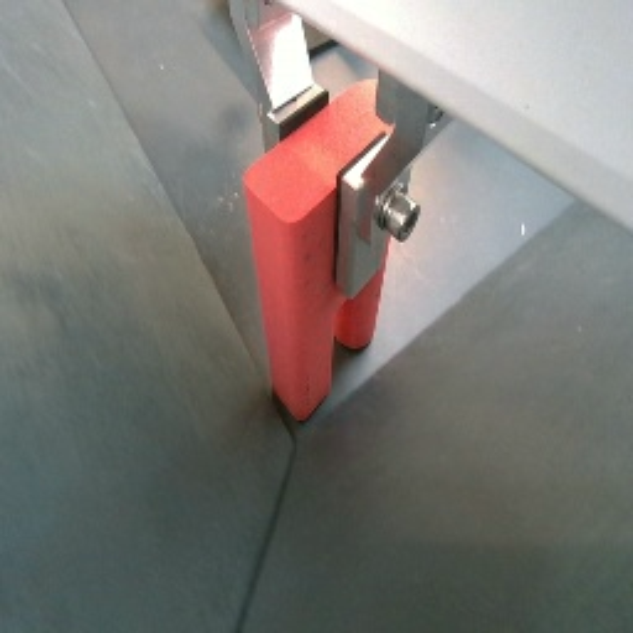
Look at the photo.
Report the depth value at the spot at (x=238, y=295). ~223 mm
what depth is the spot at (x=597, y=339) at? ~130 mm
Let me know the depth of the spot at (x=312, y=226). ~117 mm
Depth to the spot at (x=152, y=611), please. ~100 mm
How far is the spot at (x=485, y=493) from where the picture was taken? ~103 mm
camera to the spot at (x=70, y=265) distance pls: ~151 mm
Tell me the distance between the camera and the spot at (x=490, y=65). ~64 mm
